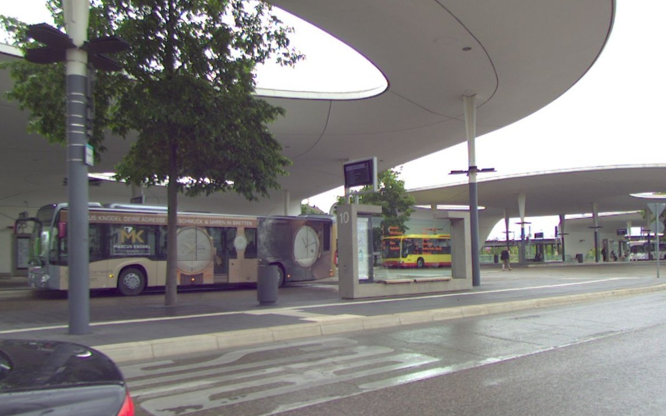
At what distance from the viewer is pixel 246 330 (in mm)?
8408

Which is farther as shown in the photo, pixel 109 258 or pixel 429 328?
pixel 109 258

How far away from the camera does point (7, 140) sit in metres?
27.0

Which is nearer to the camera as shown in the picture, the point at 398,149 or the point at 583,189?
the point at 398,149

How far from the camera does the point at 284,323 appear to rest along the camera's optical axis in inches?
364

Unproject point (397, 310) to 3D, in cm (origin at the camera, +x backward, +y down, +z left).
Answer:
(-1121, 198, -129)

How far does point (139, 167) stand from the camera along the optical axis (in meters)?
14.3

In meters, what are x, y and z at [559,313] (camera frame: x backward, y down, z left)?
(-12.48, 2.24, -4.98)

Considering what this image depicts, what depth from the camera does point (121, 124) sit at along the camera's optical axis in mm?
15207

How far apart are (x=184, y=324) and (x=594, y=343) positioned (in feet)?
21.4

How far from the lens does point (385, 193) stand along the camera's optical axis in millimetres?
52578

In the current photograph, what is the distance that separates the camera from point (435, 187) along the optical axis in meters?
54.2

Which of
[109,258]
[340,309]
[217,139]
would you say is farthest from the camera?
[109,258]

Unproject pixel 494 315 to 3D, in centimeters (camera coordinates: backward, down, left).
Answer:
(-1191, 220, -341)

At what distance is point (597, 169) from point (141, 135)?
4088cm

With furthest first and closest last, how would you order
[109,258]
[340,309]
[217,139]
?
[109,258]
[217,139]
[340,309]

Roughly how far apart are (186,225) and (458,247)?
953 cm

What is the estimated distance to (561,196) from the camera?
2342 inches

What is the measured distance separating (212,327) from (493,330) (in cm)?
488

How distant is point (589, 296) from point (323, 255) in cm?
1124

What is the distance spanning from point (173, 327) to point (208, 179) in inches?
191

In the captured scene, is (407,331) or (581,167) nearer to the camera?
(407,331)

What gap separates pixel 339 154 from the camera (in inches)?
1312
